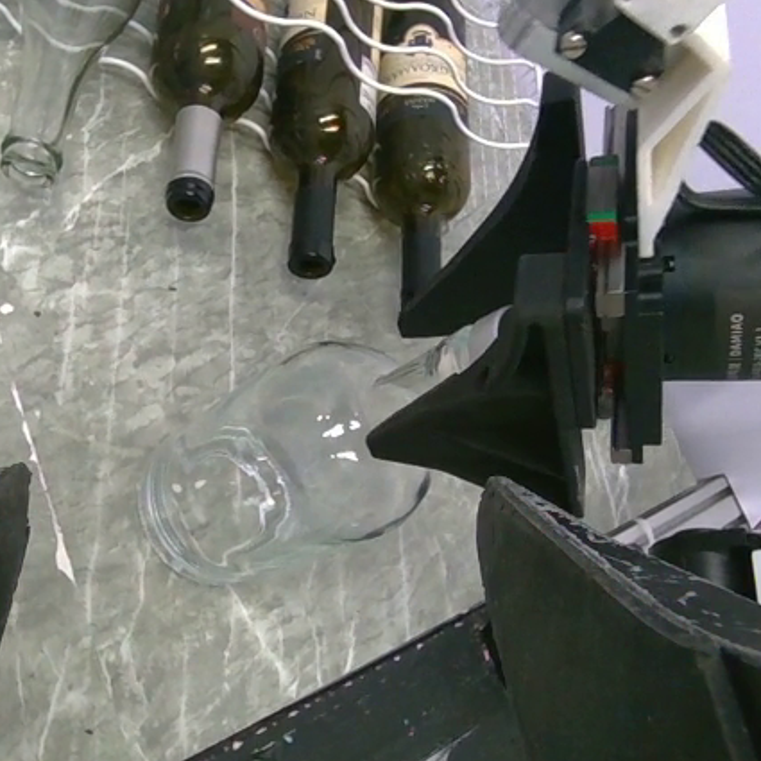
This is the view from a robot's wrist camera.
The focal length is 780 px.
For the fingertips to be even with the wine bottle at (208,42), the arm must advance 15.5 in.
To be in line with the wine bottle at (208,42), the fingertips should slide 1.7 in to the left.
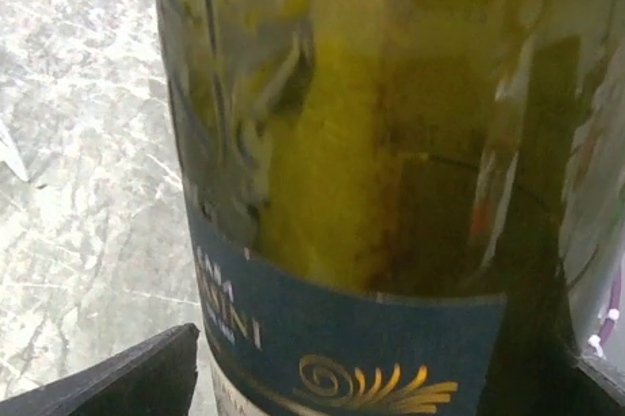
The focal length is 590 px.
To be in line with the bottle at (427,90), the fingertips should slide 0.4 in to the right.
